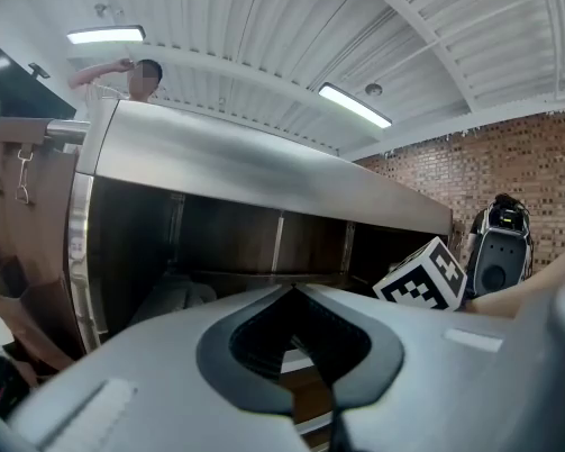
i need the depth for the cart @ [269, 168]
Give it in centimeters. 15.9 centimeters
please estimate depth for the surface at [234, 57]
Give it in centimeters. 153.1 centimeters
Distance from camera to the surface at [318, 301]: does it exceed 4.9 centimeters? yes
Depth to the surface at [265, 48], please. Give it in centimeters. 137.2 centimeters
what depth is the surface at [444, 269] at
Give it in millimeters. 128 millimeters
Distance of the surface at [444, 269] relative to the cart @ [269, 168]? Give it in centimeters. 20.4 centimeters
